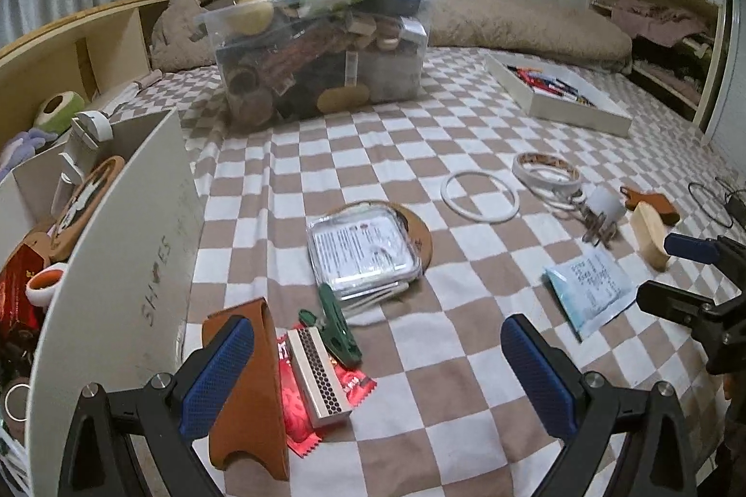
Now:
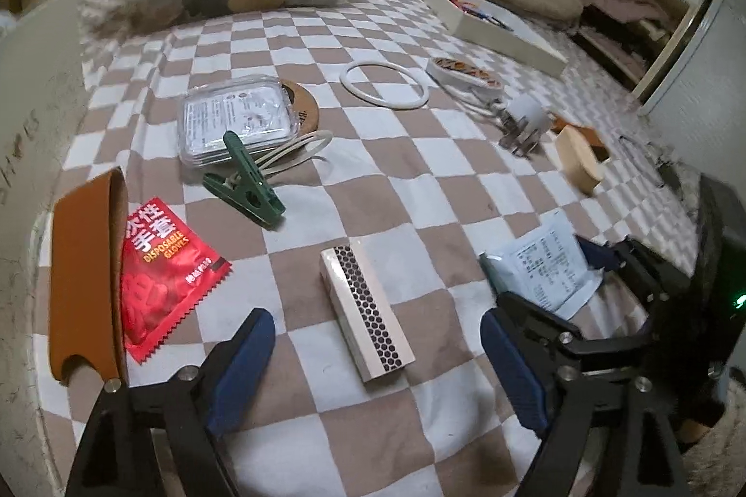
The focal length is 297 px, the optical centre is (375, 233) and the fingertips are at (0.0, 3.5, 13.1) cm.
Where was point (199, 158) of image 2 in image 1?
[339, 292]
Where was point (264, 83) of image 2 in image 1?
[380, 212]
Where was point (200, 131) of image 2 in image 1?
[333, 264]
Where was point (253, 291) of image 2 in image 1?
[394, 399]
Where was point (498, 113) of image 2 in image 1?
[579, 207]
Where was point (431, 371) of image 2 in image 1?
[524, 451]
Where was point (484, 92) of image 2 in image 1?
[565, 188]
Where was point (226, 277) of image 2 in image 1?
[372, 391]
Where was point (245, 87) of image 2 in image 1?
[363, 217]
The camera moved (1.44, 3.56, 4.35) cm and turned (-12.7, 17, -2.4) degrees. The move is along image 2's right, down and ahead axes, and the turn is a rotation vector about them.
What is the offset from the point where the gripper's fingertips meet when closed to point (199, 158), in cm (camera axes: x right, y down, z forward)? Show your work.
Same point in image 1: (339, 292)
Lens distortion: too large to triangulate
Estimated depth ≈ 13.6 cm
Right of the camera ≈ -9.4 cm
Down from the camera ≈ -4.1 cm
From the fingertips = (right, down, depth) − fingertips = (-9.4, -4.1, 13.6) − (0.0, 3.5, 13.1) = (-9.4, -7.6, 0.5) cm
Is that point where the fingertips would close? no
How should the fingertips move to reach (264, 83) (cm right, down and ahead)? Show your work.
Same point in image 1: (380, 212)
Lens distortion: too large to triangulate
Estimated depth ≈ 17.9 cm
Right of the camera ≈ -7.8 cm
Down from the camera ≈ -10.5 cm
From the fingertips = (right, down, depth) − fingertips = (-7.8, -10.5, 17.9) − (0.0, 3.5, 13.1) = (-7.8, -14.0, 4.8) cm
Is that point where the fingertips would close? no
